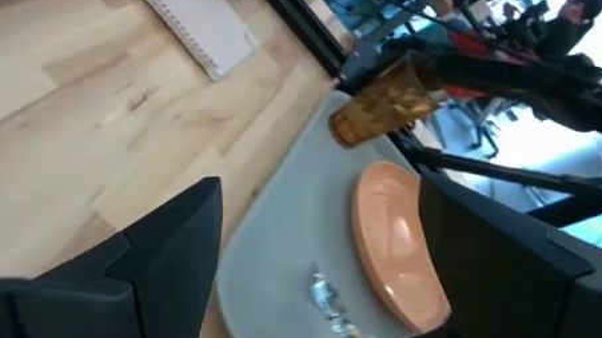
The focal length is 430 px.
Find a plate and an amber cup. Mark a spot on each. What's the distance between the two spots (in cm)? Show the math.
Plate: at (385, 210), depth ≈ 65.1 cm
Amber cup: at (399, 99), depth ≈ 60.3 cm
Offset in the image plane ≈ 16.5 cm
Depth offset = 65.1 - 60.3 = 4.8 cm
Total distance = √(offset in the image plane² + depth offset²) = √(16.5² + 4.8²) = 17.2 cm
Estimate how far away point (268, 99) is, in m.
0.598
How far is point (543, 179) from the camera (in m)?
0.714
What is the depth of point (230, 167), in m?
0.484
